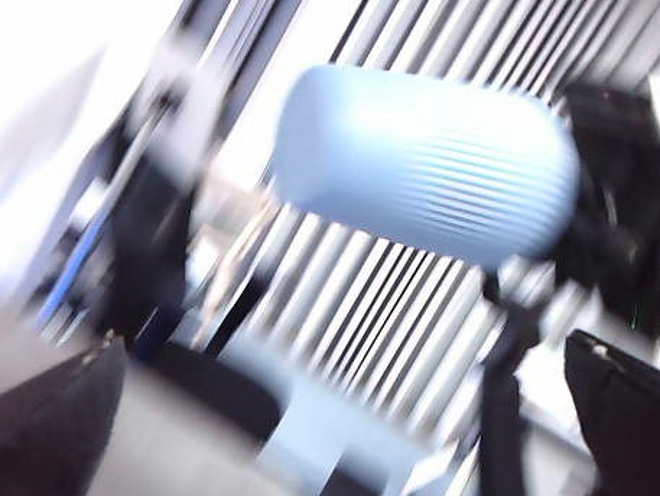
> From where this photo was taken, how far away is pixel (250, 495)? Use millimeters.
Roughly 911 millimeters from the viewpoint.
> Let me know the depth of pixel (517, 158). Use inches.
Its depth is about 11.4 inches.
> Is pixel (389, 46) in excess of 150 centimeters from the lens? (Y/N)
Y
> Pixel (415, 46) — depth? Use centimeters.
Maybe 212.5 centimeters.
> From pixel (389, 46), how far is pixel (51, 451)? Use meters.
That's roughly 2.164 meters.
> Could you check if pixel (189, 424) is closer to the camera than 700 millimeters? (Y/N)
N
